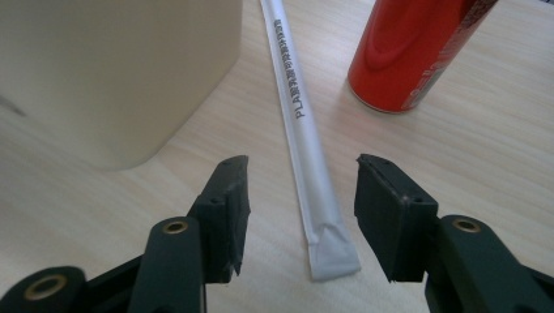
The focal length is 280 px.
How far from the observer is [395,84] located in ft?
0.58

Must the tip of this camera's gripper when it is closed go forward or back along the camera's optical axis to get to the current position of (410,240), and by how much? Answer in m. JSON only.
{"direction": "back", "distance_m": 0.039}

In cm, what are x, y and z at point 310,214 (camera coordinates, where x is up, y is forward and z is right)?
(-3.2, 15.7, 1.9)

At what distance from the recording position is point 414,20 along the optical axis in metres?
0.14

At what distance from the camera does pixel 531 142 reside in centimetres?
20.0

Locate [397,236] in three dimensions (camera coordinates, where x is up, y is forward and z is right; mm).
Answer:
(-21, 74, 32)

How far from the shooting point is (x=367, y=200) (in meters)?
0.09

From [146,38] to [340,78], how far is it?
0.14 metres

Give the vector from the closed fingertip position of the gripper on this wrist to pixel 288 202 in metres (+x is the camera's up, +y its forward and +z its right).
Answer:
(-0.017, 0.048, -0.002)

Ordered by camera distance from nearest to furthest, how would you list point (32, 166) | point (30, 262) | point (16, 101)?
point (16, 101) → point (30, 262) → point (32, 166)

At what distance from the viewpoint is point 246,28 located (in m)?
0.23

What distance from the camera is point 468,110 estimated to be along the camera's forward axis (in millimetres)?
211

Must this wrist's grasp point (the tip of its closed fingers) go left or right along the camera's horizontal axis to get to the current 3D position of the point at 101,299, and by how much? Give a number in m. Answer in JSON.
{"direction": "left", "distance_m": 0.045}

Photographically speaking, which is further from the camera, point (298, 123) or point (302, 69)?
point (302, 69)

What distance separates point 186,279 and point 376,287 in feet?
0.40

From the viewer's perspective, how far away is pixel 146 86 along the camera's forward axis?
133 millimetres

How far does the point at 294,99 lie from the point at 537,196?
0.17m

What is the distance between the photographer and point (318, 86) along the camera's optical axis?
20.8 centimetres

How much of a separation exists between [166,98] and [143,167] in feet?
0.14

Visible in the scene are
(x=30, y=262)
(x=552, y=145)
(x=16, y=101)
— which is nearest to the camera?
(x=16, y=101)

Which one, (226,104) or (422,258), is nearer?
(422,258)

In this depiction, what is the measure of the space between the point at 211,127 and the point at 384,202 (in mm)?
128

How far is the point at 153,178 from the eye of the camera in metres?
0.16

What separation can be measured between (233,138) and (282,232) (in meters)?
0.07

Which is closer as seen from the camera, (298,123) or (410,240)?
(410,240)

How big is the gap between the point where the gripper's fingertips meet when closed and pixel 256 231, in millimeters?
53

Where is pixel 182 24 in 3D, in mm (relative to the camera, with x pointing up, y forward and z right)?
(63, 134, -44)
